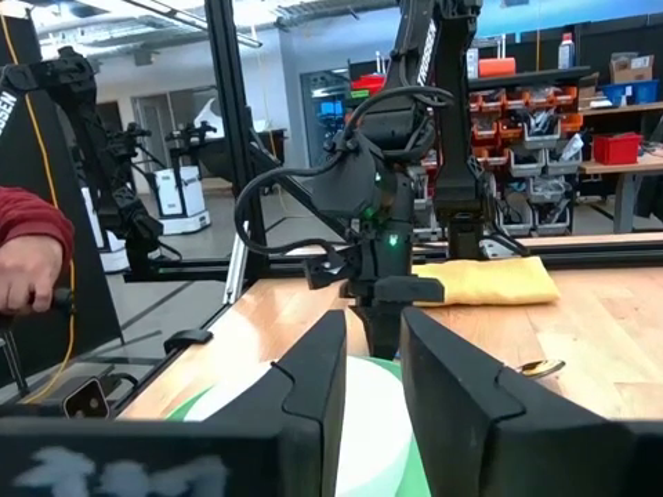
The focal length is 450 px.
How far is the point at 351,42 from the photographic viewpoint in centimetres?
509.3

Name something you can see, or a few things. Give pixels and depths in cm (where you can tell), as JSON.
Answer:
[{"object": "cloth", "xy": [492, 280], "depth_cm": 61.7}, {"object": "plate", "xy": [195, 405]}, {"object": "spoon", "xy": [536, 369]}]

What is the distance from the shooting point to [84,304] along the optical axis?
2365 mm

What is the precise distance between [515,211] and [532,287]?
5.859 ft

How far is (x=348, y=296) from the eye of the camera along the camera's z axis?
20.62 inches

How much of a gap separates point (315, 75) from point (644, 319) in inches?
203.15

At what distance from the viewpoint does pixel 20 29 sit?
2021 mm

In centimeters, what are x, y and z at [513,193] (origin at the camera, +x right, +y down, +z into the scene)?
(88.9, -26.6, 219.3)

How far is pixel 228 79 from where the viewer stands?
706mm

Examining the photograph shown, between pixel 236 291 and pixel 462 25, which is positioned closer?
pixel 462 25

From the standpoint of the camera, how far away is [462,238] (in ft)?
2.33

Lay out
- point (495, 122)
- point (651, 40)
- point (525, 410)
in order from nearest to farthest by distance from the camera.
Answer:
point (525, 410)
point (495, 122)
point (651, 40)

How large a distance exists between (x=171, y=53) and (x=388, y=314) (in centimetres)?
524.0

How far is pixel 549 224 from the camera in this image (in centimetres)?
216.2

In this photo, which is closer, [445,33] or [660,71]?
[445,33]

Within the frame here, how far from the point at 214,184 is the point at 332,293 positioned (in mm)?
4961

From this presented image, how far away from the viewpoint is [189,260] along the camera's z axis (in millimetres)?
868

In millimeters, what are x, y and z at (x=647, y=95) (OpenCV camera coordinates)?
(2527, -1221, 3574)
